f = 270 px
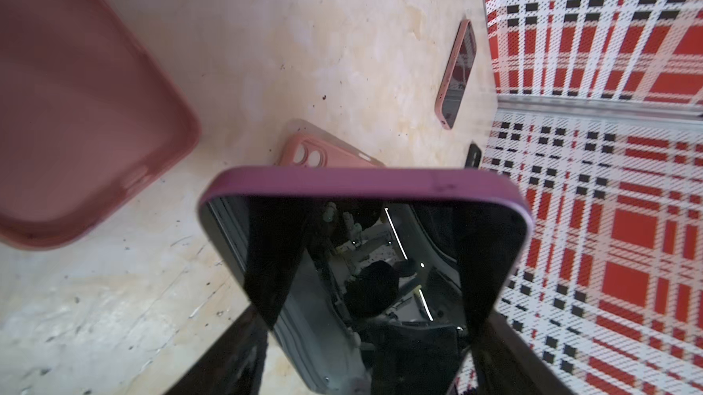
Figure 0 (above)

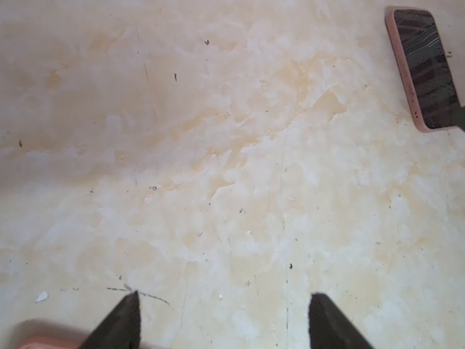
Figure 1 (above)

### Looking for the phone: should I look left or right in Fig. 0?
right

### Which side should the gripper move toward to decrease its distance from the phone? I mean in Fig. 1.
right

